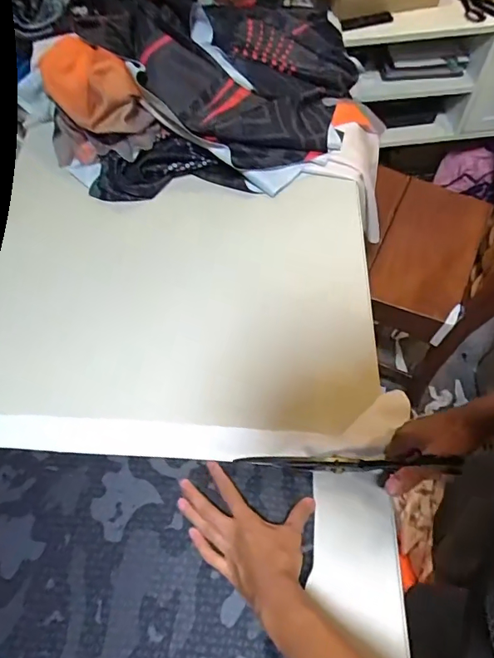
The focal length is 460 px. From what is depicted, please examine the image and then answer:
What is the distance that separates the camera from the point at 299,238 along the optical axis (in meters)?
0.820

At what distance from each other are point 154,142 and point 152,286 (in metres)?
0.245

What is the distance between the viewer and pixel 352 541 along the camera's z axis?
1.666ft

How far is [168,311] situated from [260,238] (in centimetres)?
21.6

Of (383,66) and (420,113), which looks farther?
(420,113)

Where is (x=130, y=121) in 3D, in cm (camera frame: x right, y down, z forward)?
(-18.5, -32.9, 73.6)

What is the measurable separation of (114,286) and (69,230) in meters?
0.119

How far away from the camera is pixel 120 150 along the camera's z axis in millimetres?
733

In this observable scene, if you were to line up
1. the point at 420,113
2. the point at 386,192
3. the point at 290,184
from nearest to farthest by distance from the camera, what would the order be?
the point at 290,184 < the point at 386,192 < the point at 420,113

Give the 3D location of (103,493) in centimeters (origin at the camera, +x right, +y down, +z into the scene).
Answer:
(-16.8, 19.3, 54.3)

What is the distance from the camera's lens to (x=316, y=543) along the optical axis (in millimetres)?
507

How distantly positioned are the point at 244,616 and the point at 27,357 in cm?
54.1

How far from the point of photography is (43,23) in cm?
102.5

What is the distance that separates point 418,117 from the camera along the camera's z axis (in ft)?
4.666

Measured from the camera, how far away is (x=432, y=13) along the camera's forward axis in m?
1.168

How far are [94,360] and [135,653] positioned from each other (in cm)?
48.1

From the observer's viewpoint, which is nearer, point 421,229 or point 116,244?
point 116,244

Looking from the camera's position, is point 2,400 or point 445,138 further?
point 445,138

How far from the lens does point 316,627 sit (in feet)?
1.167

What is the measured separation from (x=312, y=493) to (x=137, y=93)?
0.650m

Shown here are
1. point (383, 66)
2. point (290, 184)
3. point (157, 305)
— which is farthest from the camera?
point (383, 66)

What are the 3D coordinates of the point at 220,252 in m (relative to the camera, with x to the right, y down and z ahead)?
(-0.047, -0.138, 0.839)

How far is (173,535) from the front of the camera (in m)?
0.518
